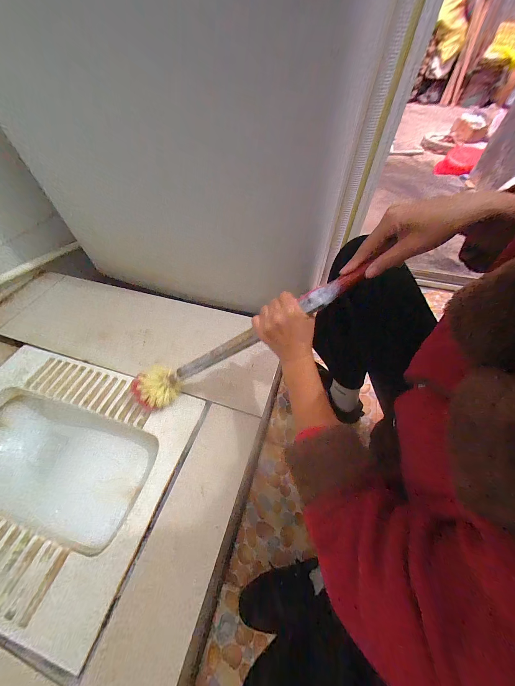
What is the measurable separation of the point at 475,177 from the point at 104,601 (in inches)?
94.99

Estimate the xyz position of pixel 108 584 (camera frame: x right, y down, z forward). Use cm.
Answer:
(-23.0, 37.4, 36.8)

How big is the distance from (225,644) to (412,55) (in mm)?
1323

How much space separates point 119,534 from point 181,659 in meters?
0.185

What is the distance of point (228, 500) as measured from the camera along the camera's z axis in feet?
1.411

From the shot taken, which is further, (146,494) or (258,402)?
(258,402)

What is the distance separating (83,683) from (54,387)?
49.2cm

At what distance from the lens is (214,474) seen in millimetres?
458

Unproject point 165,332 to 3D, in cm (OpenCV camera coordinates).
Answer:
(-25.4, -2.9, 66.0)

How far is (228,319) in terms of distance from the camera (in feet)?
2.257

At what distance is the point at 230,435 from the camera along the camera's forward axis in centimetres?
50.0

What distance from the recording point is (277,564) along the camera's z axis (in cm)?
51.6

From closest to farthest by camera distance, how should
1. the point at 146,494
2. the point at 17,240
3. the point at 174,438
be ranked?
the point at 146,494, the point at 174,438, the point at 17,240

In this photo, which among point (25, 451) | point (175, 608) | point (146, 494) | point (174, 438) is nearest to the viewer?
point (175, 608)

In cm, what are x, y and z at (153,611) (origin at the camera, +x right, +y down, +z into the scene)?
(-15.4, 39.8, 35.3)

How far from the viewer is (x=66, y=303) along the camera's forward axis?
74.4 centimetres

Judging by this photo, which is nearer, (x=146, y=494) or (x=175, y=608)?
(x=175, y=608)

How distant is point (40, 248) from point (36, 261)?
1.85 inches

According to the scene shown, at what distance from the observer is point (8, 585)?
36.6cm

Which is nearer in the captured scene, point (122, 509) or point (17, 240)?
point (122, 509)

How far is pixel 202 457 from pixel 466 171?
2.614m

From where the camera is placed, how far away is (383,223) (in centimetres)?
29.6

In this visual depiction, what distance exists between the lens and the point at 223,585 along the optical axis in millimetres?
508
